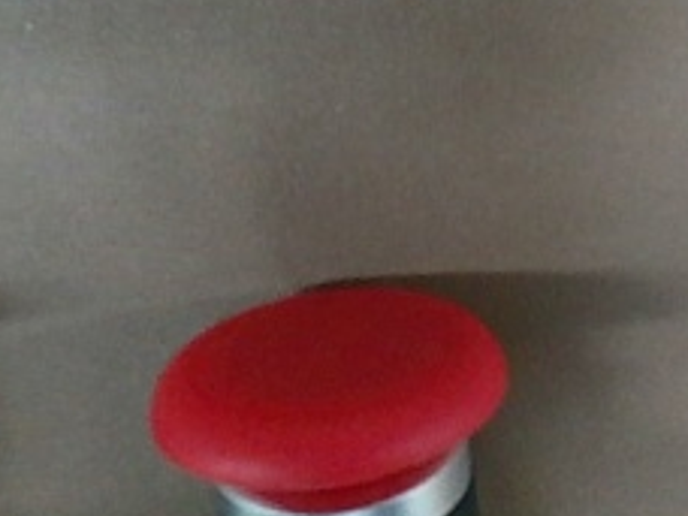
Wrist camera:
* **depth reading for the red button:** 12.4 cm
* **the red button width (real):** 3.8 cm
